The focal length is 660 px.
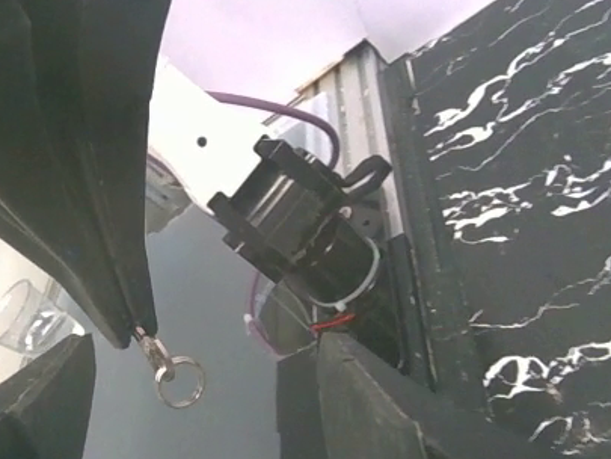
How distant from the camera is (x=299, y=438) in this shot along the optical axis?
0.47m

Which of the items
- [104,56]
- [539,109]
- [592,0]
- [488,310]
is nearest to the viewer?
[104,56]

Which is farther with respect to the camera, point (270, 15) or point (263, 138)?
point (270, 15)

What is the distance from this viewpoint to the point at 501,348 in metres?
0.41

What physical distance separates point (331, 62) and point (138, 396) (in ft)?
1.38

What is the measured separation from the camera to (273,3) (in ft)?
2.29

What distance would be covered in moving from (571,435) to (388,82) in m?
0.41

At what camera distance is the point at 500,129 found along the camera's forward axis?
528mm

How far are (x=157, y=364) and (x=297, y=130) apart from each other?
57.0cm

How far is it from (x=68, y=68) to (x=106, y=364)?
635 millimetres

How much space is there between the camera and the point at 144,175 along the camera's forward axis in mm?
161

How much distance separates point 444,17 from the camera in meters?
0.68

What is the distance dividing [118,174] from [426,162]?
1.430 ft

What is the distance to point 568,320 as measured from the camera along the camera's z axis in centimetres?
39.6

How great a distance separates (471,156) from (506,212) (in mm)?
72

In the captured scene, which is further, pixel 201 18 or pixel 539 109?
pixel 201 18

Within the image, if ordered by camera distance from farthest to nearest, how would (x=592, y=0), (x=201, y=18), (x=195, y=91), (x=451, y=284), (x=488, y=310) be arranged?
(x=201, y=18) > (x=592, y=0) > (x=451, y=284) > (x=488, y=310) > (x=195, y=91)

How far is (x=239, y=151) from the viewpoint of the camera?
420 millimetres

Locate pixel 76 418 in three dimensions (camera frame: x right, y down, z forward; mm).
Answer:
(-46, 38, 125)

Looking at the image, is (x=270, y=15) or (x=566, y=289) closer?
(x=566, y=289)

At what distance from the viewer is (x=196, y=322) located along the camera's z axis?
2.094ft

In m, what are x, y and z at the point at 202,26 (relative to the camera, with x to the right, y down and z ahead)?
(-0.113, -0.219, 0.708)

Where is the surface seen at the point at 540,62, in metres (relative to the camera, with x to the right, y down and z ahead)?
(0.180, -0.129, 0.544)
